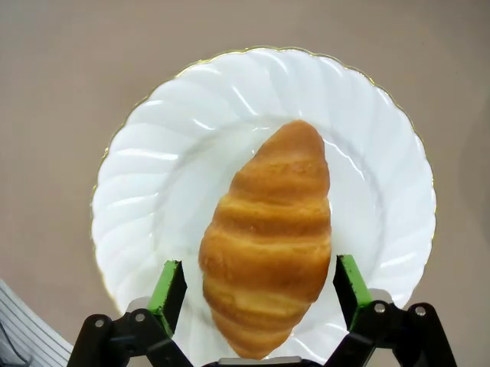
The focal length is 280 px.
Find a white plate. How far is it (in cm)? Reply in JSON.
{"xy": [179, 149], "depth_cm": 15.1}
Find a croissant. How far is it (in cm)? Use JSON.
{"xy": [264, 252], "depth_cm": 12.2}
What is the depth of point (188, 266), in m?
0.165
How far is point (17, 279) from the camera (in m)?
0.175
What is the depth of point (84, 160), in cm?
15.9
